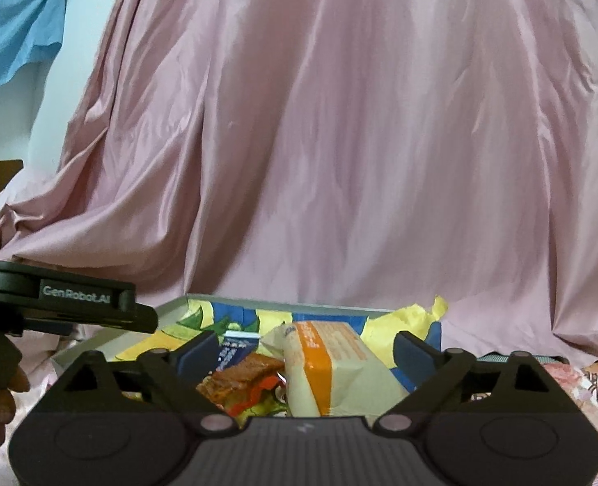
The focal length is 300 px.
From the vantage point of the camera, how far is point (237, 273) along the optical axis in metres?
0.50

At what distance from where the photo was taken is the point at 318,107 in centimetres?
46.4

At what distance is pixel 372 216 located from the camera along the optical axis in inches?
16.23

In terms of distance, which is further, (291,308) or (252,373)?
(291,308)

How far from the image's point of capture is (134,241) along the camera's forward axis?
378mm

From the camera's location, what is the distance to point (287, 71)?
467 millimetres

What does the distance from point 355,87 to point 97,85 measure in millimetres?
457

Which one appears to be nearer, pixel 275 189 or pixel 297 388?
pixel 297 388

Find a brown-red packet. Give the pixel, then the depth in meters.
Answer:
(243, 376), 0.203 meters

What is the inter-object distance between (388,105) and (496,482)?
1.380ft

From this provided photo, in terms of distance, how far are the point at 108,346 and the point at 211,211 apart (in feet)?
0.76

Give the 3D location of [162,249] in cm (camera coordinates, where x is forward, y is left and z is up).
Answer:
(41.2, 20.0, -0.8)

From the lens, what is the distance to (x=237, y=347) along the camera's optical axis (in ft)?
1.04

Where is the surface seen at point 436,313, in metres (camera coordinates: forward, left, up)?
(0.308, -0.154, -0.078)

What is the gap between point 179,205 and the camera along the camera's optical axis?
41.4 centimetres

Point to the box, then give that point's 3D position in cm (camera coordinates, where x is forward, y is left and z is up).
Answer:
[171, 306], at (40.7, 18.5, -9.1)

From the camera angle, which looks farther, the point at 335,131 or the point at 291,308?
the point at 335,131

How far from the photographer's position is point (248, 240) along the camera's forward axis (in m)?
0.51

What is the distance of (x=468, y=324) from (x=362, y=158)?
0.30 meters

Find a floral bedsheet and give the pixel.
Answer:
[590,390]
